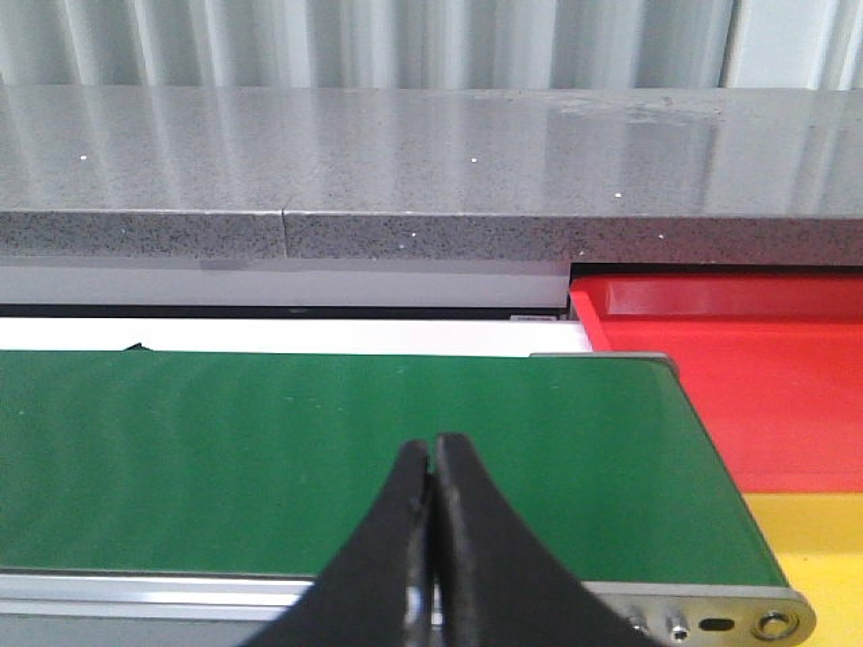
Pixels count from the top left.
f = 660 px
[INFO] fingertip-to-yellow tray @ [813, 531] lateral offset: Right by 183 mm.
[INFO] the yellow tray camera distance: 325 mm.
